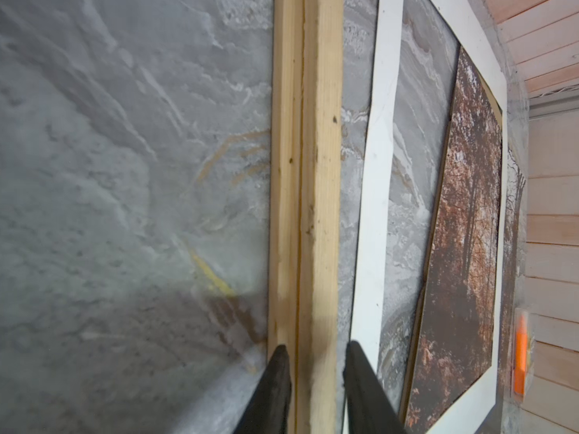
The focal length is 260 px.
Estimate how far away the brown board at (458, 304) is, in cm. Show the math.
Physical size ≈ 30.8 cm
Opposite edges: (441, 414), (492, 104)
Apparent size = √((492 - 441)² + (414 - 104)²) = 314 px
Distance from the camera = focal length · physical size / apparent size = 260 · 30.8 / 314 = 25.5 cm
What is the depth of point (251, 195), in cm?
10.1
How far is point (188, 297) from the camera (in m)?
0.086
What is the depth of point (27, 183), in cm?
6.1
